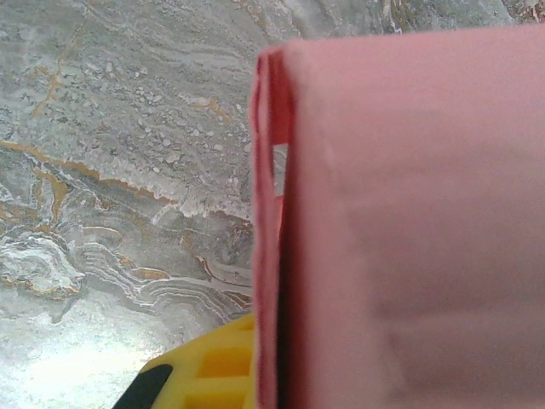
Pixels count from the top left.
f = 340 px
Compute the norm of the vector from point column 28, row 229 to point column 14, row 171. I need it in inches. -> Close to 0.9 inches.
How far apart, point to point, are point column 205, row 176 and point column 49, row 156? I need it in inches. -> Somewhere around 2.6 inches.
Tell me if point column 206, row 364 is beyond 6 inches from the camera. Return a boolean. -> False
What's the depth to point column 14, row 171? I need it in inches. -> About 5.1 inches.
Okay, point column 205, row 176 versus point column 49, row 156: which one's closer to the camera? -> Point column 49, row 156 is closer to the camera.
